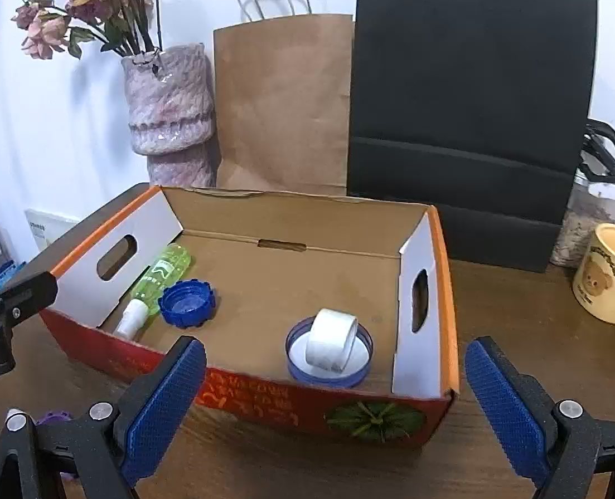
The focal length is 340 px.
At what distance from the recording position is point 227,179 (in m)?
0.485

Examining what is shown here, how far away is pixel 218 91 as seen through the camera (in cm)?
43.6

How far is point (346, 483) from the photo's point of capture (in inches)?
6.95

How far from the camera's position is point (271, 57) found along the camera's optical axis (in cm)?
37.4

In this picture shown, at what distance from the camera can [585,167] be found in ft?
0.859

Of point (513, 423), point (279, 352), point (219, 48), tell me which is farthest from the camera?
point (219, 48)

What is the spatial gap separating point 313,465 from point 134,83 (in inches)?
18.34

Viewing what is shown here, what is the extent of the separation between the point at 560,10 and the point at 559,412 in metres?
0.345

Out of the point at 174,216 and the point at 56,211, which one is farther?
the point at 56,211

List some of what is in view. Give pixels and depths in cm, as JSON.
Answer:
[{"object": "blue lid", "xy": [297, 365], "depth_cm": 24.7}]

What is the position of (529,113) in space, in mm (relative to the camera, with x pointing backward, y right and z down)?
(-262, 214, -133)

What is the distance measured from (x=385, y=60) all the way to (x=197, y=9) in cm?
32.9

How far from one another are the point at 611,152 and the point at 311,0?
1.399 ft

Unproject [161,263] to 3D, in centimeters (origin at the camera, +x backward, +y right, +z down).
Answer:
(-32.3, -14.7, 1.4)

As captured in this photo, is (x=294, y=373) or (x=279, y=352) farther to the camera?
(x=279, y=352)

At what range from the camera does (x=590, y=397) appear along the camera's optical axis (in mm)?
193

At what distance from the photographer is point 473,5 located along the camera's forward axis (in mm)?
232

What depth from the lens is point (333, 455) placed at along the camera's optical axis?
194mm
